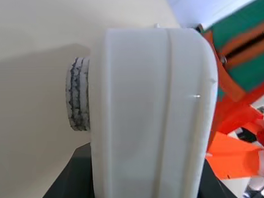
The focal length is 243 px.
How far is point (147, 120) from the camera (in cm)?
5.7
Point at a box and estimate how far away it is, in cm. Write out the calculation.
Position in the image: (151, 137)
Edge pixels: (92, 153), (205, 153)
Span in the image = 205 - 92 = 113 px
Real span ~ 2.8 cm
Depth = focal length * real span / span in the image = 243 * 2.8 / 113 = 6.0 cm
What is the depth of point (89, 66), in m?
0.064
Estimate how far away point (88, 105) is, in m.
0.066
